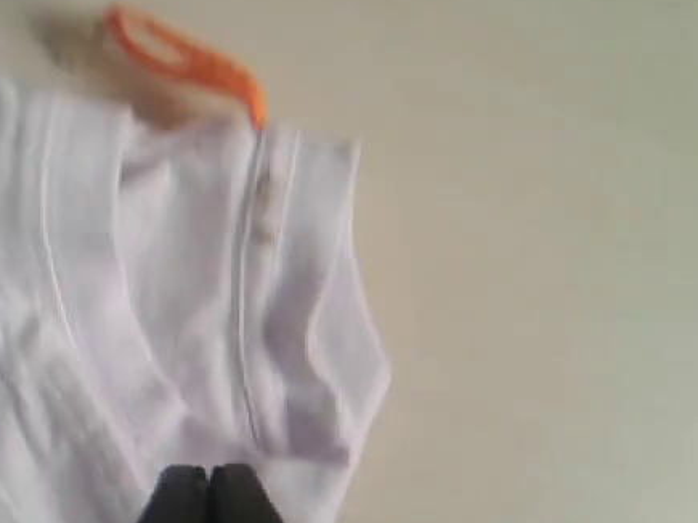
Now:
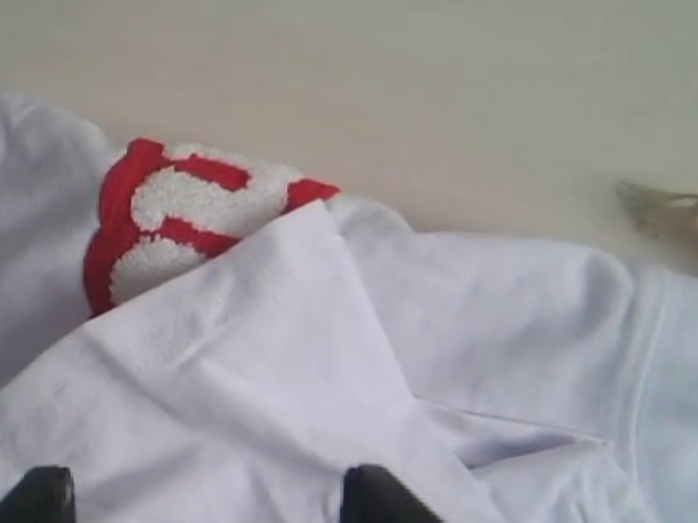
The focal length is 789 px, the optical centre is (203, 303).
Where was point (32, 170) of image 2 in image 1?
out of view
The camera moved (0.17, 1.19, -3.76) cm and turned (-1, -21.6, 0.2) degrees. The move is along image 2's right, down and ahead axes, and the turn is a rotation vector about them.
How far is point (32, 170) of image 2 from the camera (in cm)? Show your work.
In image 1: out of view, so can't triangulate
Depth by eye ≈ 28.6 cm
